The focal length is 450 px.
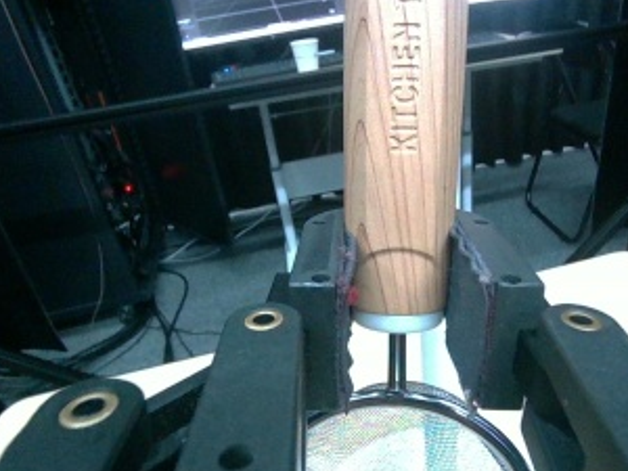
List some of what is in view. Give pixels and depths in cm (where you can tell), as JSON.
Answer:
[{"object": "handle", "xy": [405, 141], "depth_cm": 9.0}, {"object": "mesh bowl", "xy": [402, 446]}]

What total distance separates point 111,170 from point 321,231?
5.926 ft

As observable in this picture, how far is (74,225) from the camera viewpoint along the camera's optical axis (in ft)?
4.652

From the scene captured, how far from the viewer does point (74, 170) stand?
1.349m

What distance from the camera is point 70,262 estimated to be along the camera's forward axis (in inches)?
57.80

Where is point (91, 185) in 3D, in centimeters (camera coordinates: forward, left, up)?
(138.7, 65.2, 14.8)

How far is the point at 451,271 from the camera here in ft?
0.311

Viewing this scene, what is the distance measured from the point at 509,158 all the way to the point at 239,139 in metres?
1.336

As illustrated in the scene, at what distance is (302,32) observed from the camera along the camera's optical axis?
159.1 centimetres

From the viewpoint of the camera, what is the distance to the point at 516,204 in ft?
6.128

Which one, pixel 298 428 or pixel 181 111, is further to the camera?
pixel 181 111

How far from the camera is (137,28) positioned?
5.189ft

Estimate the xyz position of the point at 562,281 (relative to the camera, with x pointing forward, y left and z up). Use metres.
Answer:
(0.543, -0.312, -0.058)

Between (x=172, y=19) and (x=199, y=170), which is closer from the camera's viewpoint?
(x=172, y=19)

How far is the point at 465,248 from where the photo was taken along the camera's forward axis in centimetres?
8.9

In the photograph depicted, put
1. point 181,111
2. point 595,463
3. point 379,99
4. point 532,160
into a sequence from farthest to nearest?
point 532,160
point 181,111
point 379,99
point 595,463

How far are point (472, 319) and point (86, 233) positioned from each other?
5.016ft

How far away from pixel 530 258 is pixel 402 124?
1621mm
